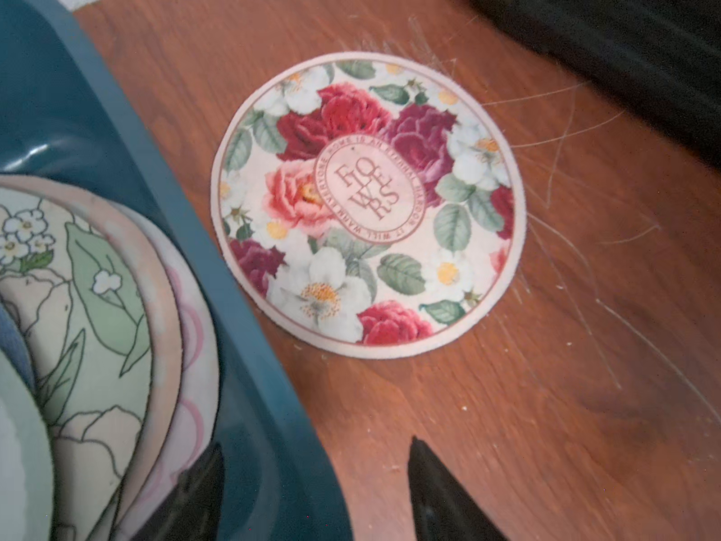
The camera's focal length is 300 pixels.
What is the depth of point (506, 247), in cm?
17.6
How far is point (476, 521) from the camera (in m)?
0.06
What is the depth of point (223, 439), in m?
0.14
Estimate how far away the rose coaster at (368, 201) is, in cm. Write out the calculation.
Actual size ≈ 18.7 cm
Edge pixels: (272, 79), (465, 331)
Size in the image = √((465 − 272)² + (331 − 79)²) = 317 px
Distance = focal length × actual size / size in the image = 300 × 18.7 / 317 = 17.7 cm
